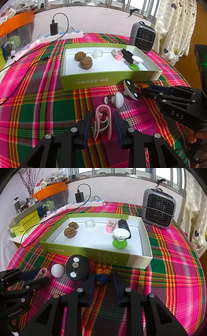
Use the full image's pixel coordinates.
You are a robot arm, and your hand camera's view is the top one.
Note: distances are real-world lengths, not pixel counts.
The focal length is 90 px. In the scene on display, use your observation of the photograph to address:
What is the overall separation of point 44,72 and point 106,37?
38.1 cm

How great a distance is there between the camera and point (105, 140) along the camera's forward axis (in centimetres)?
10.0

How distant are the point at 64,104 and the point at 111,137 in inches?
3.56

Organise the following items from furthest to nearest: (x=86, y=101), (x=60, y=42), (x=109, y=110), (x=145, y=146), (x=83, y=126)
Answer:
(x=60, y=42) > (x=86, y=101) > (x=109, y=110) > (x=83, y=126) > (x=145, y=146)

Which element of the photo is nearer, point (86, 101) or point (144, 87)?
point (86, 101)

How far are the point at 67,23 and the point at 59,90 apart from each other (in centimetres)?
51.8

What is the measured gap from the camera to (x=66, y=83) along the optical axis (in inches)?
5.27

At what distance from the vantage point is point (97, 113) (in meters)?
0.110

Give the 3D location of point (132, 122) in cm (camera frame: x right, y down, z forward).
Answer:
(4.7, 6.1, 12.4)

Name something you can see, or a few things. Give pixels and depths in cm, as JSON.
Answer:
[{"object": "pink-and-grey clip", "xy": [103, 122], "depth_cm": 11.2}, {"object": "green box", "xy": [86, 82], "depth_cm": 14.8}]

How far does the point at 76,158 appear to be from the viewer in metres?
0.076

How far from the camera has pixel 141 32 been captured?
0.920 ft

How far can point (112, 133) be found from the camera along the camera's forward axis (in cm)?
10.8

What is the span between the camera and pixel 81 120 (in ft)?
0.288

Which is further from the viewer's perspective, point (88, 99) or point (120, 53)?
point (120, 53)

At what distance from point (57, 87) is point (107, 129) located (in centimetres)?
11.7

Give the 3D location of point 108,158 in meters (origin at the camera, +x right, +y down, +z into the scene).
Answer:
(0.008, 0.095, 0.082)

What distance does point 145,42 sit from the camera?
0.311 meters
